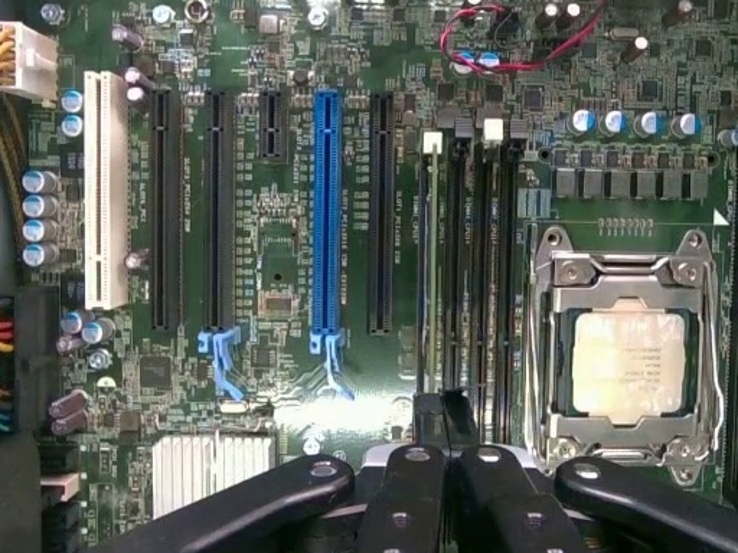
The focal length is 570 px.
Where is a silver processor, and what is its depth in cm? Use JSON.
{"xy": [629, 363], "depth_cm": 21.8}
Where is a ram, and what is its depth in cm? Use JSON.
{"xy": [434, 270], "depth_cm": 21.8}
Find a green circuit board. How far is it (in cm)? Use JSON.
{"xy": [650, 81], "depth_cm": 21.9}
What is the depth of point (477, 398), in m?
0.222
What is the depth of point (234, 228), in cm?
21.7
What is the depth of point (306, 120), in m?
0.217
